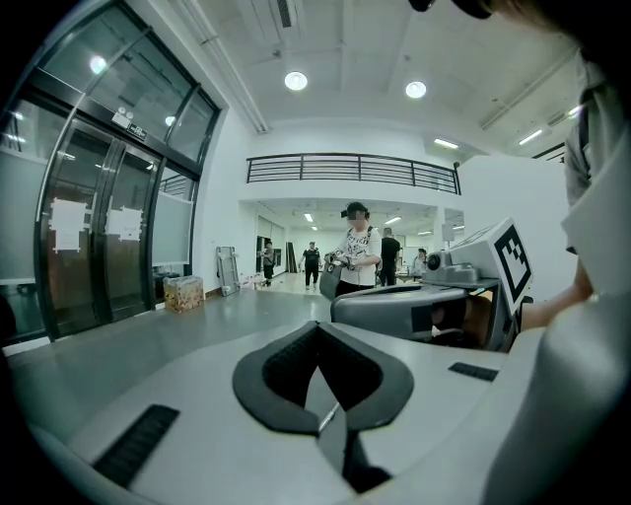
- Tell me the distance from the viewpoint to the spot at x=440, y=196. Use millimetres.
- About 3135mm.
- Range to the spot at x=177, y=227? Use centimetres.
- About 222.6cm.
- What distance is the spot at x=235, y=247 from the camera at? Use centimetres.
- About 369.7cm.
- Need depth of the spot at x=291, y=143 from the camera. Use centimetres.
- About 372.1cm.
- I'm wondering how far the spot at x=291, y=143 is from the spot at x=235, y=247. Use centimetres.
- About 330.8cm.
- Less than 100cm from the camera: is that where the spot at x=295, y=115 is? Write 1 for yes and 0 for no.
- 0
